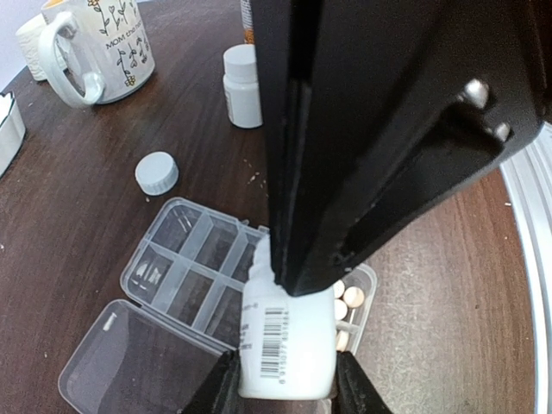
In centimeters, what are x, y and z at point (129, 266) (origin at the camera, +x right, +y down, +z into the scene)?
(-8.8, 2.9, 14.8)

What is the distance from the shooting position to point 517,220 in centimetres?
17.6

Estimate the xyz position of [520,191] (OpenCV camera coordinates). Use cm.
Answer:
(20.0, -2.1, 18.9)

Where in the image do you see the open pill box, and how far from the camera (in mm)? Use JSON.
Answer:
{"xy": [185, 260], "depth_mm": 151}

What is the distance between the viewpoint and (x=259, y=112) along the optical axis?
20.6 centimetres

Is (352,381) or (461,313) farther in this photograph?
(461,313)

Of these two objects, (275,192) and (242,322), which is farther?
(242,322)

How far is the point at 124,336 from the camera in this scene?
0.457ft

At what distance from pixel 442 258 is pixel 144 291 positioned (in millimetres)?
179

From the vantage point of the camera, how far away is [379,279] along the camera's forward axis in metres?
0.158

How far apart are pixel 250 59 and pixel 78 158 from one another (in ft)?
0.565

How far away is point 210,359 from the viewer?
13.5 cm

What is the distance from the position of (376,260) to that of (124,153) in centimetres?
20.5

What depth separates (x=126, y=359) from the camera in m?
0.133

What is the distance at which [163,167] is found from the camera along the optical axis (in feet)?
0.604

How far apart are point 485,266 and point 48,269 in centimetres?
30.1

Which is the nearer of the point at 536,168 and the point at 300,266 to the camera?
the point at 300,266

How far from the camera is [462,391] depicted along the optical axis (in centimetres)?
12.2
